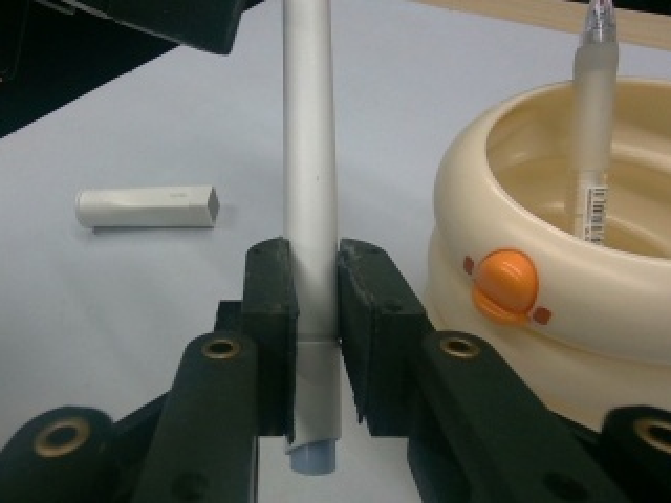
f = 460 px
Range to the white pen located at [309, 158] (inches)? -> 3.7 inches.
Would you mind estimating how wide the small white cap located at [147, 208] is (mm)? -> 25 millimeters.
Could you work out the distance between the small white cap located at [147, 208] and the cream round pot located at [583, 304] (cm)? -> 22.9 centimeters.
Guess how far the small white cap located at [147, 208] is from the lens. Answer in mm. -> 277 millimeters.
